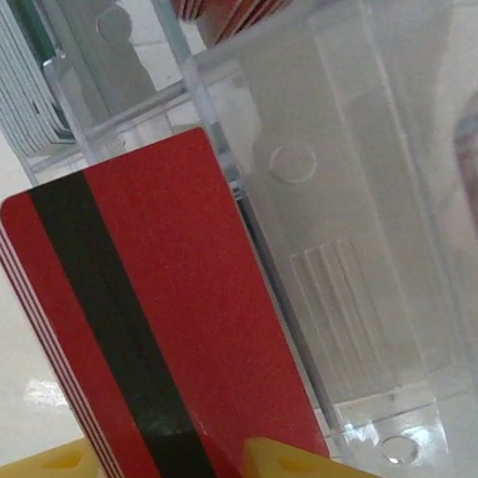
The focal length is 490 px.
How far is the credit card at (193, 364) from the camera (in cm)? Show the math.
Actual size ≈ 3.9 cm
Opposite edges: (74, 411), (281, 330)
Apparent size = √((281 − 74)² + (411 − 330)²) = 222 px
Distance from the camera = focal length × actual size ÷ apparent size = 490 × 3.9 ÷ 222 = 8.6 cm
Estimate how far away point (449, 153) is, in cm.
11.6
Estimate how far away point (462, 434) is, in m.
0.14
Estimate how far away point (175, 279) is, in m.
0.08
